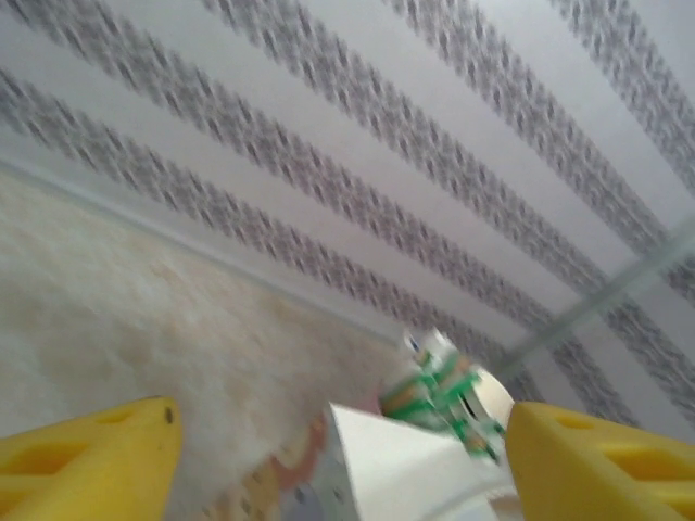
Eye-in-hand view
camera range gap point (636, 250) over point (329, 132) (m): 0.250
camera range gap point (93, 193) over point (54, 378) (m): 0.189
camera range gap point (188, 279) over point (593, 422) (m): 0.539
spatial distance point (235, 329) to point (593, 422) (m): 0.570
